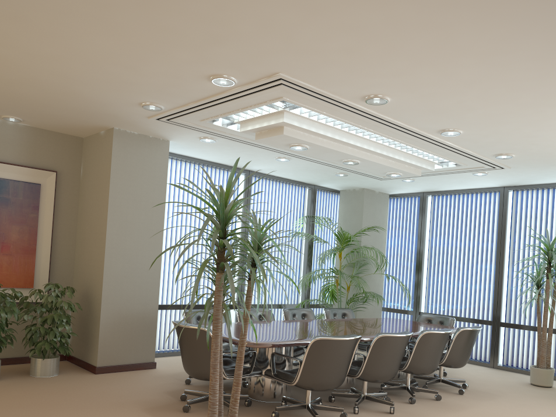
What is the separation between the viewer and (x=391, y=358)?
523cm

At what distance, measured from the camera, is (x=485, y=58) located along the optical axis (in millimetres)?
3800

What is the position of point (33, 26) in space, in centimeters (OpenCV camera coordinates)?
(-172, -128, 374)

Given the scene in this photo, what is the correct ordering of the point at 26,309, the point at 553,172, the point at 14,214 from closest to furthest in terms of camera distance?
the point at 26,309 → the point at 14,214 → the point at 553,172

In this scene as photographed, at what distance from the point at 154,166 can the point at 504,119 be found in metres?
4.17

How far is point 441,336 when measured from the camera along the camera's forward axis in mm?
5778

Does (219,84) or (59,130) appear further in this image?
(59,130)

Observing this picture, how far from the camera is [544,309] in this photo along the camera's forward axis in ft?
23.7

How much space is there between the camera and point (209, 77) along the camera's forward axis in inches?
178

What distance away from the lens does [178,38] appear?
380 centimetres

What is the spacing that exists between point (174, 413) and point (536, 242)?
645cm

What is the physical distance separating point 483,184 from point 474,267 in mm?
1474

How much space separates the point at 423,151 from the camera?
6613 mm

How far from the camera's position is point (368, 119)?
5407 mm

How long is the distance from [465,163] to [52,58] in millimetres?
5307

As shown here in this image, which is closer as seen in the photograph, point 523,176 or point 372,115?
point 372,115

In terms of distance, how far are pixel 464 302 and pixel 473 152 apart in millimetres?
3524

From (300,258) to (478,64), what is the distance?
616cm

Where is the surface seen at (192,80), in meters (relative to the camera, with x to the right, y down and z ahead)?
(-0.75, -1.11, 4.63)

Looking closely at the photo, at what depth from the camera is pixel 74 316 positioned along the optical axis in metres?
6.74

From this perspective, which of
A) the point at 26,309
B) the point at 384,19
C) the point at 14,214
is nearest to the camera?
the point at 384,19

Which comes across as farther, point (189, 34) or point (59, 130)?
point (59, 130)

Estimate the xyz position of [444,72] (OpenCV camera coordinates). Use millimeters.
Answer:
(1281, -1040, 4107)
